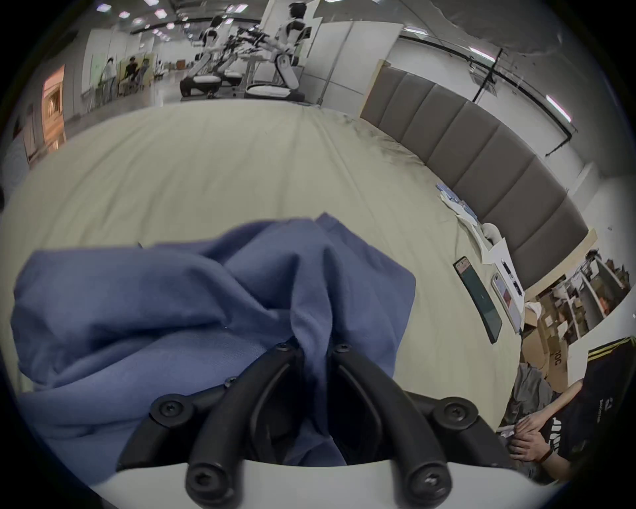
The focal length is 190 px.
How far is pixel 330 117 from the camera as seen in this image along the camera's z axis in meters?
0.597

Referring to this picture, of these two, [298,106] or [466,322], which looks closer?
[466,322]

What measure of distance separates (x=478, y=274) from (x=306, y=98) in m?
3.943

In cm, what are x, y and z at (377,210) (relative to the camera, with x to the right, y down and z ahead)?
(8.9, -6.8, 27.1)

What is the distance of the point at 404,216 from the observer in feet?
0.954

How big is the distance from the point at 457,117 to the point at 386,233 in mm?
670

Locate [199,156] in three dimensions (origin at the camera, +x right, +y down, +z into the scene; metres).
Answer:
(-0.181, -0.151, 0.225)

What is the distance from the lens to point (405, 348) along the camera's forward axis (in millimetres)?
152

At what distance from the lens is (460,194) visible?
0.544 meters

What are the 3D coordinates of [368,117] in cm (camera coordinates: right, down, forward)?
(26.1, -71.9, 78.5)

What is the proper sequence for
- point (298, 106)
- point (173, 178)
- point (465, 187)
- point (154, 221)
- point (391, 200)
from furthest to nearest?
1. point (298, 106)
2. point (465, 187)
3. point (391, 200)
4. point (173, 178)
5. point (154, 221)

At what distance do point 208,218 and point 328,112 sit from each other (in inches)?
31.11

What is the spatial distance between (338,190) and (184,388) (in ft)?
0.929

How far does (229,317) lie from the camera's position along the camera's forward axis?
0.104 metres

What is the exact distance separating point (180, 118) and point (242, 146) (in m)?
0.274

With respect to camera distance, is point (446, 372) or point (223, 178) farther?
point (223, 178)

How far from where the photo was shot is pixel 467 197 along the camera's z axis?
0.521m

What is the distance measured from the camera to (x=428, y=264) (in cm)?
23.7

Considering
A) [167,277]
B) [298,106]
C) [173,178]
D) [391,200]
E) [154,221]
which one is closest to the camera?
[167,277]

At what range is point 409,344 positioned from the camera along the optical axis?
156 millimetres

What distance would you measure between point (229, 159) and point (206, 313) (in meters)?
0.236

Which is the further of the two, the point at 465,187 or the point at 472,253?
the point at 465,187

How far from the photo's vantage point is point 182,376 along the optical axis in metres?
0.077
